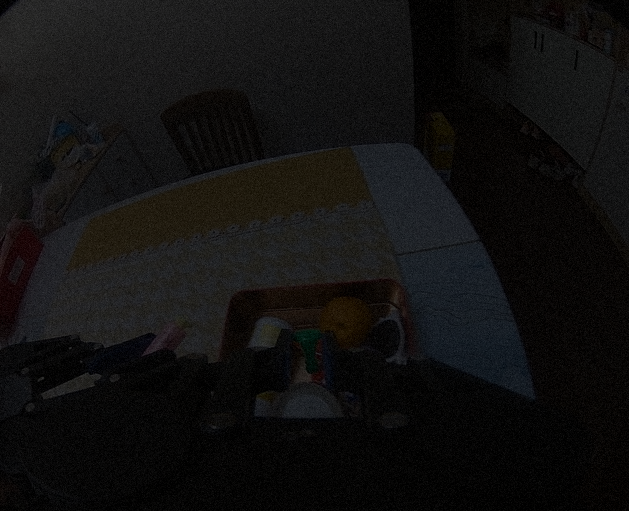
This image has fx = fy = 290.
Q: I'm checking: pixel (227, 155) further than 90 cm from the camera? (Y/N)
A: Y.
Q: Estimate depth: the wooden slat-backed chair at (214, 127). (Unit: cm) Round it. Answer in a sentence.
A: The camera is 107 cm from the wooden slat-backed chair at (214, 127).
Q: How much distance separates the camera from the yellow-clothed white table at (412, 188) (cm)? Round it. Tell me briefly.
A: Looks like 44 cm.
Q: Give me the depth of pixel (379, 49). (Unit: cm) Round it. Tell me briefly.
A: Looks like 89 cm.
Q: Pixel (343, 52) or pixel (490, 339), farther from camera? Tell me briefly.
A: Looks like pixel (343, 52).
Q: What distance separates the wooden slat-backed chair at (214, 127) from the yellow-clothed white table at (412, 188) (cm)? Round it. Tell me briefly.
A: 96 cm or so.
